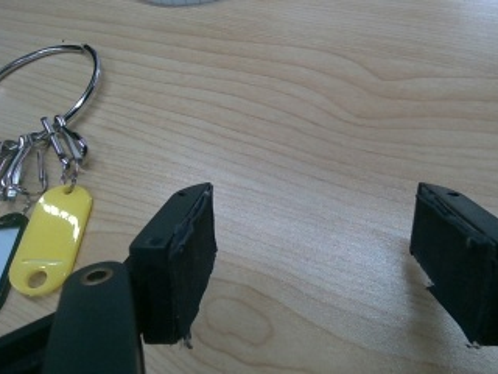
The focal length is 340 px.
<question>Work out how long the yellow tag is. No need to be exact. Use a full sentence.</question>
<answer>The physical length of the yellow tag comes to roughly 0.05 m.</answer>
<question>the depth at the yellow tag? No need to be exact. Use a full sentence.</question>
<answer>The camera is separated from the yellow tag by 0.13 m.</answer>
